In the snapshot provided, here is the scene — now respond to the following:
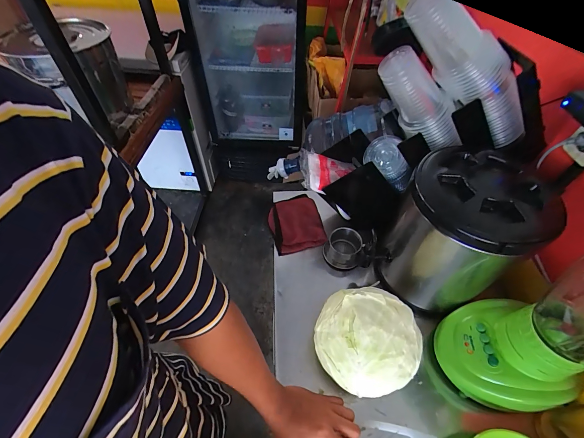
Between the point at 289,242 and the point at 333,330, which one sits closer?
the point at 333,330

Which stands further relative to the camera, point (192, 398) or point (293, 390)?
point (293, 390)

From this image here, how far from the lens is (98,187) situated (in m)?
0.196

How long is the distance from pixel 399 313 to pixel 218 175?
1.575m

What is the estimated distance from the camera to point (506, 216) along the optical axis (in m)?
0.426

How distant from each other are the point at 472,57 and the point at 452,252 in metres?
0.312

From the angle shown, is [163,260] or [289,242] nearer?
[163,260]

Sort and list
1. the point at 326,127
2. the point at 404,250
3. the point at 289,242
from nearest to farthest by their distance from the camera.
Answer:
the point at 404,250, the point at 289,242, the point at 326,127

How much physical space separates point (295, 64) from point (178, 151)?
78.1 centimetres

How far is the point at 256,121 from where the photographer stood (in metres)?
1.663

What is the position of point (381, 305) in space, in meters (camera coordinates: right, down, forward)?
(0.155, 0.150, 0.485)

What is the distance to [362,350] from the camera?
448 millimetres

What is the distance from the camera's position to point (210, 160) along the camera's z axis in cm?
178.0

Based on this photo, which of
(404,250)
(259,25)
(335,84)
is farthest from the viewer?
(259,25)

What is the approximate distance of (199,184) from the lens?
5.688ft

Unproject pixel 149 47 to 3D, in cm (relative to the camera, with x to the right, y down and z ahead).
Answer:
(-58.1, -69.5, 114.1)

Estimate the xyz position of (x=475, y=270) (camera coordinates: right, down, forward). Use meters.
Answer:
(0.321, 0.090, 0.492)

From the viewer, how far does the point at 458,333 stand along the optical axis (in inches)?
20.04

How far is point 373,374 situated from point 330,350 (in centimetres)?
7.3

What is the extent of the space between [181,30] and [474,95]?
1263 millimetres

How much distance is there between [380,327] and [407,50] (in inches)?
17.83

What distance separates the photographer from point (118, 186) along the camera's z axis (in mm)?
214

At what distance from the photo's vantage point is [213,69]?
1434mm
